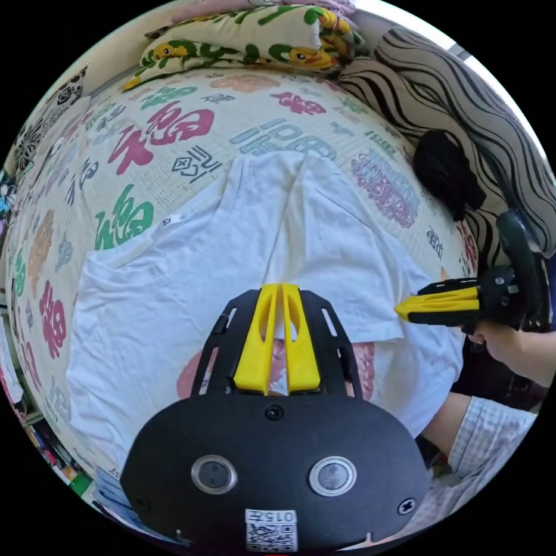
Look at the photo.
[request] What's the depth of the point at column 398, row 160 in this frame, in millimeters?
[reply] about 318 mm
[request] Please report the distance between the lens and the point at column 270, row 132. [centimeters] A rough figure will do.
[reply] about 23 cm
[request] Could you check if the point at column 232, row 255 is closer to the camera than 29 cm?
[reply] yes
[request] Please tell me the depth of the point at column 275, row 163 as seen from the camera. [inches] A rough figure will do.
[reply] about 8 in
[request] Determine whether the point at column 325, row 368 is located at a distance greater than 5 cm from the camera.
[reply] yes
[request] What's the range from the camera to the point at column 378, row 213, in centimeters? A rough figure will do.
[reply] about 24 cm
